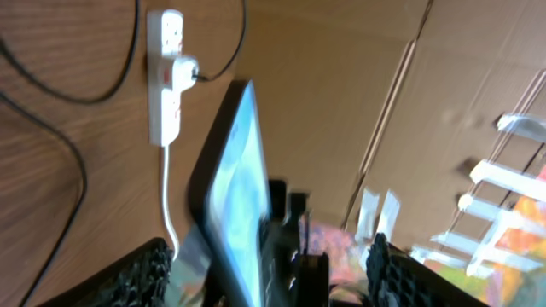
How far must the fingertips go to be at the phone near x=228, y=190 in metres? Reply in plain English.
I'd put it at 0.029 m.
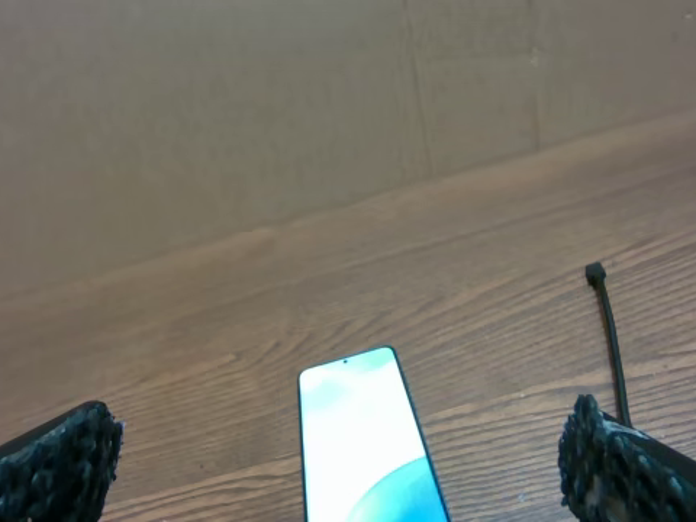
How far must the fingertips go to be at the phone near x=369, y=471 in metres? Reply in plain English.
I'd put it at 0.192 m.
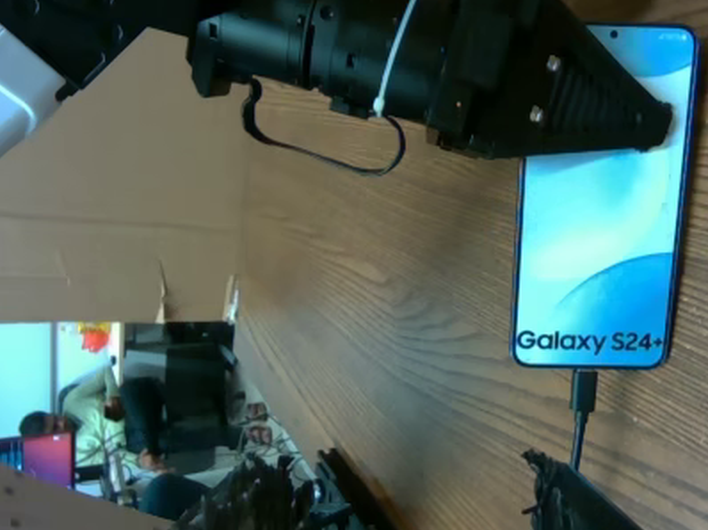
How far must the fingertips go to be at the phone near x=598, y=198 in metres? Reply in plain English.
I'd put it at 0.201 m.
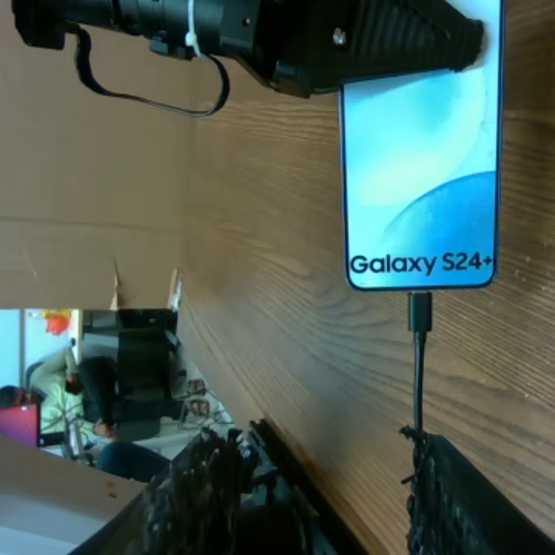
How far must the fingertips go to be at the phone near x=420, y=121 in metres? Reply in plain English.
I'd put it at 0.176 m.
